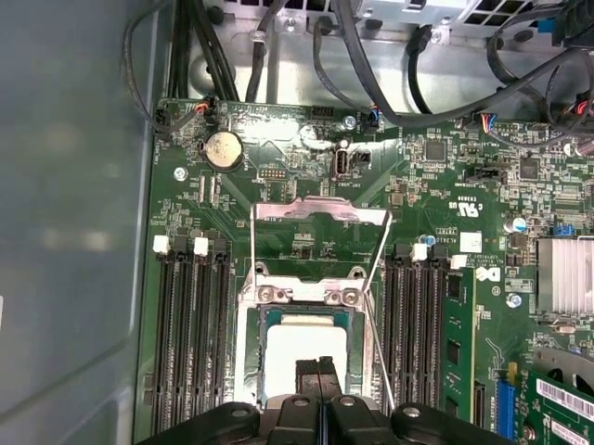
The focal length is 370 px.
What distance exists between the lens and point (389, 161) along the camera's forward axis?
21.4 cm

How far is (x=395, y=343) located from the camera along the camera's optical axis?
204 mm

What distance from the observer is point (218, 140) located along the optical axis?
20.3cm

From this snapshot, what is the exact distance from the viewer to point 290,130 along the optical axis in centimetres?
21.2

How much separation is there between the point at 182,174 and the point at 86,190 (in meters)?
0.066

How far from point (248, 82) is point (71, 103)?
0.392 ft

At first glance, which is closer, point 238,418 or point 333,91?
point 238,418

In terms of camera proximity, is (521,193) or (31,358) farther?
(521,193)

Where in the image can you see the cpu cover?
(320, 205)

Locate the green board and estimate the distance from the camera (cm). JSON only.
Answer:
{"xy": [279, 149], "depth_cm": 21.1}

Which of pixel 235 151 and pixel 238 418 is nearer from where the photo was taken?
pixel 238 418

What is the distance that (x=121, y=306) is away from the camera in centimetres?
18.1

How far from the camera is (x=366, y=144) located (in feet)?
0.703

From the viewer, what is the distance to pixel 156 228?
20.4 cm

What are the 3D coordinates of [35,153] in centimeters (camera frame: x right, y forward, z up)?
(-8.0, 11.3, 2.3)

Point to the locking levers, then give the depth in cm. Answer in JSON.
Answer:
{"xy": [252, 245], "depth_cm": 19.5}

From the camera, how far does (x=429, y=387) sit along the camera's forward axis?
0.665 feet

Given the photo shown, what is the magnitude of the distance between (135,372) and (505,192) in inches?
9.22

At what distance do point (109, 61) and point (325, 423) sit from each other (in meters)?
0.165

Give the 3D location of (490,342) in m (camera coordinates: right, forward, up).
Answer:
(0.112, 0.210, -0.067)
